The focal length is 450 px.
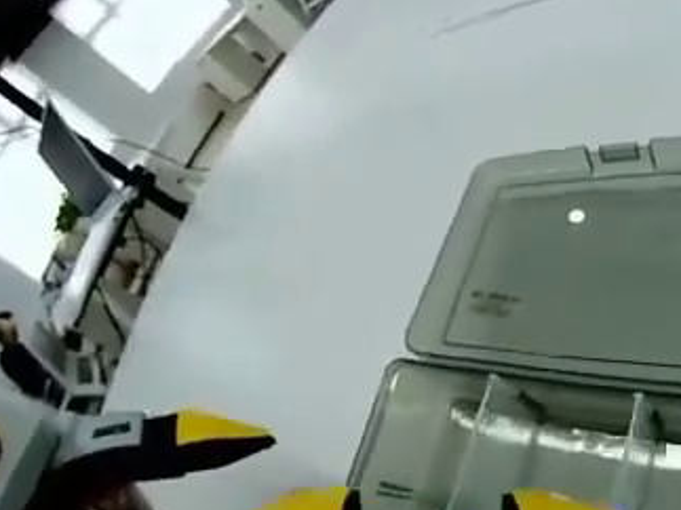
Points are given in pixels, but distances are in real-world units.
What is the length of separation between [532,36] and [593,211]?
23.1 cm

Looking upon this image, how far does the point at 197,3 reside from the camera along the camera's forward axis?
4.474 meters

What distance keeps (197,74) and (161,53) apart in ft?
1.674

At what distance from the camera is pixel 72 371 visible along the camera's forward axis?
2.097 m

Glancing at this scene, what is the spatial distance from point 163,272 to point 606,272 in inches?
26.39

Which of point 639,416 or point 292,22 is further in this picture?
point 292,22

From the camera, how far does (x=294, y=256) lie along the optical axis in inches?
15.57

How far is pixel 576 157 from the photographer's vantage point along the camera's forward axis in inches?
7.50

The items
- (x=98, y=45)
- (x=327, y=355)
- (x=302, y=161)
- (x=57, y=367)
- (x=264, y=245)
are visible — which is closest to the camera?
(x=327, y=355)

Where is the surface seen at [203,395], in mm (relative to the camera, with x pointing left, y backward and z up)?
(133, -394, -127)

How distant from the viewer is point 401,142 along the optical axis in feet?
1.206

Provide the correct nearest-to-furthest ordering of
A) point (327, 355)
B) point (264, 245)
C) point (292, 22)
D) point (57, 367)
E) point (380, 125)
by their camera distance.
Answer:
point (327, 355), point (380, 125), point (264, 245), point (57, 367), point (292, 22)

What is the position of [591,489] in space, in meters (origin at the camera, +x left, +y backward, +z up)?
(-0.094, -0.134, -0.091)

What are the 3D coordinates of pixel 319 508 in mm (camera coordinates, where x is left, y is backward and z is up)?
(7, -87, -55)

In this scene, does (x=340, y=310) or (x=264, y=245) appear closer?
(x=340, y=310)

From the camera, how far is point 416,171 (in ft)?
1.082

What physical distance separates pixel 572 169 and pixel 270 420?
253 millimetres

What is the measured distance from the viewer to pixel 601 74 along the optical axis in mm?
246

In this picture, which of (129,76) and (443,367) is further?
(129,76)

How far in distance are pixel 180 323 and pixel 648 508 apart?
51.5cm

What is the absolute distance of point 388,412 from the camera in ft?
0.586

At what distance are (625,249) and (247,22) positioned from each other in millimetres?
4814

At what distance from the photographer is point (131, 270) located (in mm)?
3584
